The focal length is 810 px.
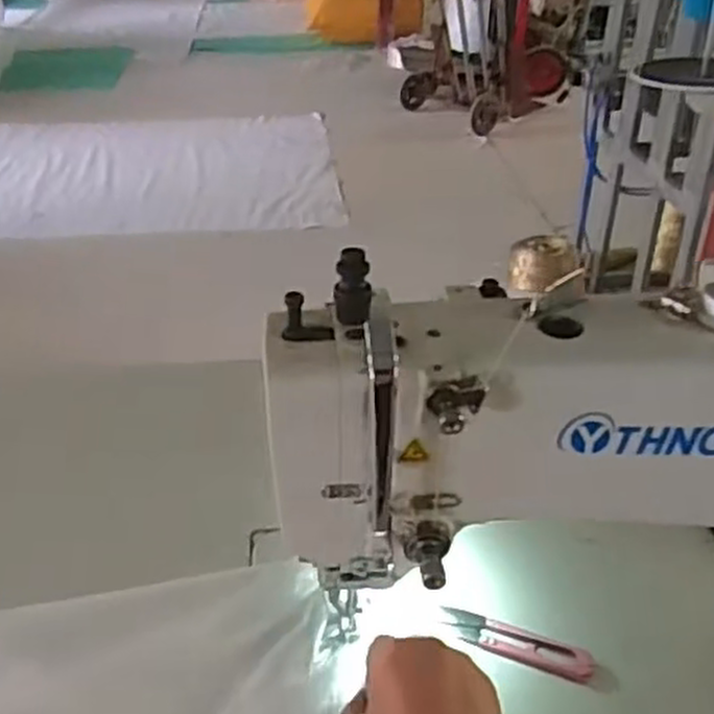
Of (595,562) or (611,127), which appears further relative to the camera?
(611,127)

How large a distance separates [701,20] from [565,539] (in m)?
1.34

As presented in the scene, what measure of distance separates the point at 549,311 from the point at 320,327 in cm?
12.2

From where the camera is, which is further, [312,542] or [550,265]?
[550,265]

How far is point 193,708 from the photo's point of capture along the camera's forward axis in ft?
1.38

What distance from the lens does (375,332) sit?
36.7cm

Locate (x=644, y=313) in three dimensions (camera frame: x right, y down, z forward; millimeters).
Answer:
(150, -23, 428)

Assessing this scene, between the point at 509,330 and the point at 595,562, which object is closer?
the point at 509,330

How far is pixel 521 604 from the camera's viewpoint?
1.857 ft

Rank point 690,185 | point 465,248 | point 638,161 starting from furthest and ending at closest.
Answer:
1. point 465,248
2. point 638,161
3. point 690,185

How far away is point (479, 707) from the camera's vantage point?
1.361 ft

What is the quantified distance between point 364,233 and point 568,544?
211.1 centimetres

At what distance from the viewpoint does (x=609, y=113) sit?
1.97 metres

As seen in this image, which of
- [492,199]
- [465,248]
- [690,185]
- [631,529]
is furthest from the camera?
[492,199]

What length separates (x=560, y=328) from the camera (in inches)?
16.22

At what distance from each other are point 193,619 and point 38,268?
2.39 m

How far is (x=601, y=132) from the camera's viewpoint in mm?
1994

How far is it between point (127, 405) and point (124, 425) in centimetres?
8.0

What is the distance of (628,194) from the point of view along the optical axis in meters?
1.97

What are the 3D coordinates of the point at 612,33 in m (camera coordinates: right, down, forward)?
(0.603, -0.764, 1.896)

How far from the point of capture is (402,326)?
41.1cm

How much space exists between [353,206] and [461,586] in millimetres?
2303

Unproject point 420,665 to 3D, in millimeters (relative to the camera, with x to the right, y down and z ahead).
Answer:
(32, 157, 422)
